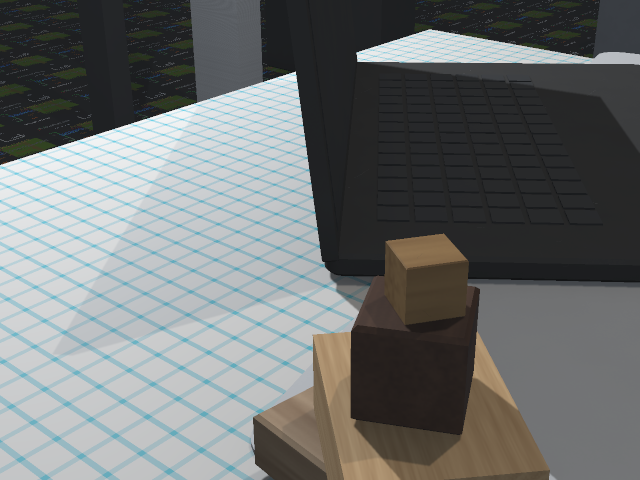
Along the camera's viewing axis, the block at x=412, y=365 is 23.7 centimetres out.
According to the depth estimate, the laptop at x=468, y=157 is 53.4 centimetres from the camera.
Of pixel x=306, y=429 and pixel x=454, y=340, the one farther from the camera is pixel x=306, y=429.
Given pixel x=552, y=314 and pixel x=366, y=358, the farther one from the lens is pixel x=552, y=314.
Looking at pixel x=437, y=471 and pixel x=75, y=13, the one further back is pixel x=75, y=13.
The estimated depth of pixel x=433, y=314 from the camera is 23.8 centimetres.
